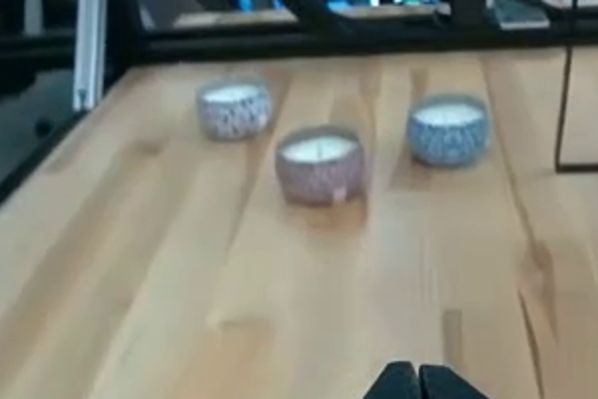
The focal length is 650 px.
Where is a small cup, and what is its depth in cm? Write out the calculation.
Location: (447, 124)
Edge pixels: (407, 130), (489, 130)
Apparent span = 489 - 407 = 82 px
Actual span ≈ 5.9 cm
Distance from the camera = focal length × actual span / apparent span = 650 × 5.9 / 82 = 46.8 cm
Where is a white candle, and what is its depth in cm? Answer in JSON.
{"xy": [327, 148], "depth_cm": 44.4}
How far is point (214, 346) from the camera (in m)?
0.347
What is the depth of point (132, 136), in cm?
56.6
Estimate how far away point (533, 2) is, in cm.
69.0
